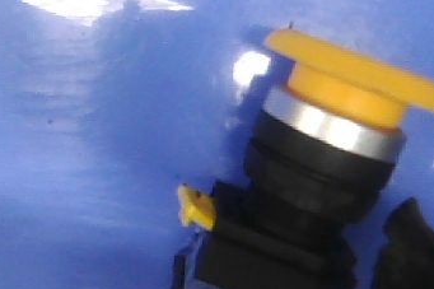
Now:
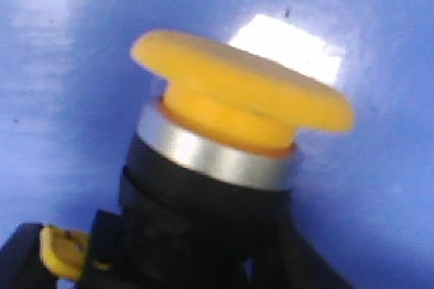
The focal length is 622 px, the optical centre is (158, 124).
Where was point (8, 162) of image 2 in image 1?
[44, 158]
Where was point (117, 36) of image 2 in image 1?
[141, 47]
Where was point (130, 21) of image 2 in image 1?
[152, 34]
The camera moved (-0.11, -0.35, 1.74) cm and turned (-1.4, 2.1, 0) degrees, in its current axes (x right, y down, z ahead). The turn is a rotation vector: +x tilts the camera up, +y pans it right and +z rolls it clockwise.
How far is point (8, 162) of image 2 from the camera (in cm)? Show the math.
In image 1: (44, 158)
Lens distortion: small
With the camera's turn undone = (44, 158) rotated by (1.4, -2.1, 0) degrees = (20, 143)
Parallax in y = 143 - 162 = -19 px
Pixels from centre = 143 - 124 = 19 px
Depth = (focal length * move down - pixels from centre * move ahead) / parallax = (622 * (-0.35) - 19 * 1.74) / (-19) = (-217.7 - 33.06) / (-19) = -250.76 / (-19) = 13.2 cm
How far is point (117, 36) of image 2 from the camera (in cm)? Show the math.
In image 1: (141, 47)
Lens distortion: small
With the camera's turn undone = (141, 47) rotated by (1.4, -2.1, 0) degrees = (118, 31)
Parallax in y = 31 - 36 = -5 px, too small to triangulate
Estimated depth ~ 13.2 cm
